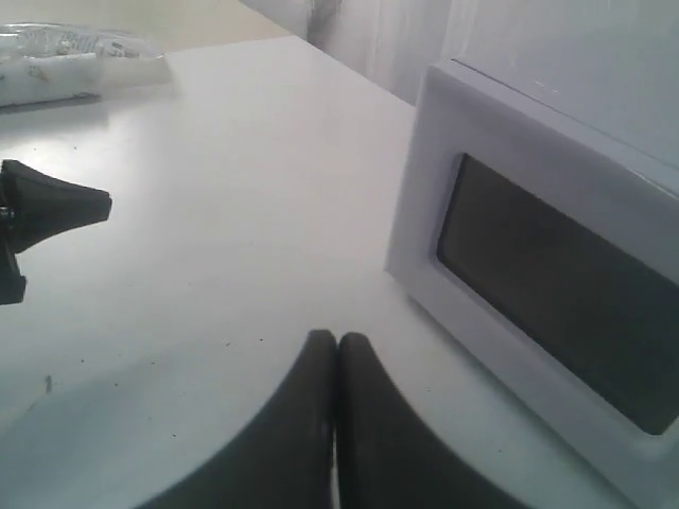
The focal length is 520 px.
Input: Estimate depth: the microwave seen at [424, 212]. A rough figure will do.
Output: 0.48 meters
Input: Estimate depth: point [279, 168]. A rough figure will do.
Output: 0.76 meters
Input: Estimate depth: point [256, 454]. A rough figure will do.
Output: 0.07 meters
Input: Estimate depth: point [336, 106]. A rough figure will do.
Output: 0.93 meters
Input: Estimate depth: point [129, 299]. A rough figure will do.
Output: 0.53 meters
Input: Estimate depth: point [94, 474]. A rough figure will do.
Output: 0.40 meters
Input: whats closer to the camera point [573, 124] or point [549, 374]
Output: Point [573, 124]
Input: Could you tell me how far apart point [256, 454] and the microwave seen at [424, 212] really are? A rough figure will do.
Output: 0.43 meters
